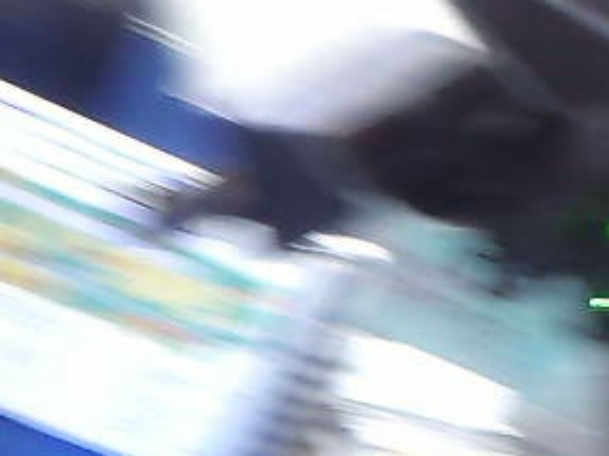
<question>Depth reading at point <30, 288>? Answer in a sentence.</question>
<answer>In this image, the depth of point <30, 288> is roughly 69.9 cm.</answer>
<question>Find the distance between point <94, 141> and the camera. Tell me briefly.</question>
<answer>Point <94, 141> lies at roughly 68.3 cm from the camera.</answer>
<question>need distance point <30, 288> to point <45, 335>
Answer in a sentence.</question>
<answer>In the real scene, point <30, 288> and point <45, 335> are separated by 3.6 cm, point to point.</answer>
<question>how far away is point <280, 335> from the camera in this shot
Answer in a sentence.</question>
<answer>As far as I can tell, point <280, 335> is 71.9 cm from the camera.</answer>
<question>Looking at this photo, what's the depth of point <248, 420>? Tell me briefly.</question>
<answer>Measured from the camera, point <248, 420> is 73.3 cm away.</answer>
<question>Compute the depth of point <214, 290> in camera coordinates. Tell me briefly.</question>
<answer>The picture puts point <214, 290> at a depth of 70.8 cm.</answer>
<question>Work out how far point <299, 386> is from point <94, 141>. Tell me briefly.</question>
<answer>Straight-line distance, point <299, 386> to point <94, 141>: 23.4 cm.</answer>
